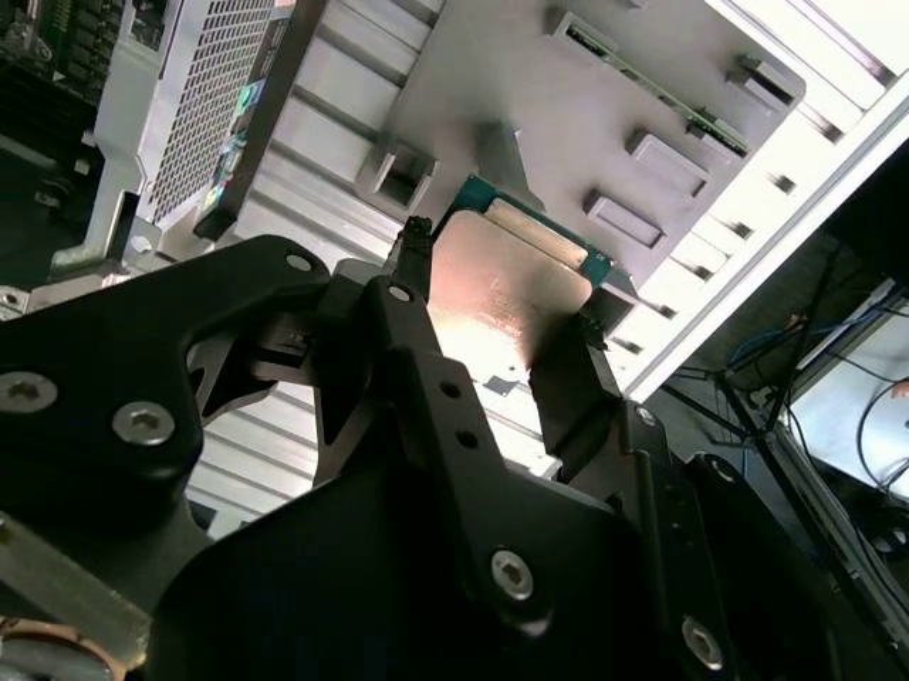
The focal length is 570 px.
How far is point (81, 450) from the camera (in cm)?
5.8
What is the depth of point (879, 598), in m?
1.00
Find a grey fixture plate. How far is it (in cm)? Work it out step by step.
Location: (493, 64)
Edge pixels: (415, 69), (743, 164)
Size in pixels = sqrt((743 - 415)^2 + (164 - 69)^2) = 341 px
Physical size ≈ 22.1 cm
Depth = focal length * physical size / size in pixels = 570 * 22.1 / 341 = 36.9 cm
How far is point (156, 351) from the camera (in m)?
0.07
